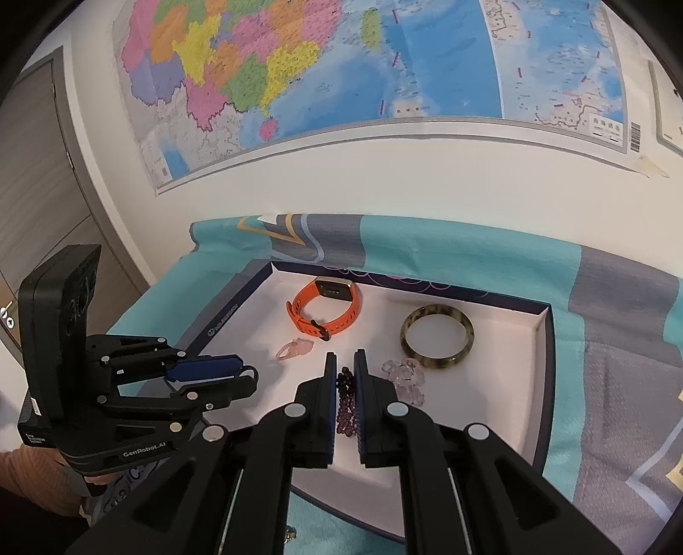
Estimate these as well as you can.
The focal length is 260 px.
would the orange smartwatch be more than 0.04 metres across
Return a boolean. true
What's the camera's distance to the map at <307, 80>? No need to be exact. 0.22 metres
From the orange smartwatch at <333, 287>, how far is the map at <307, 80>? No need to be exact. 0.24 metres
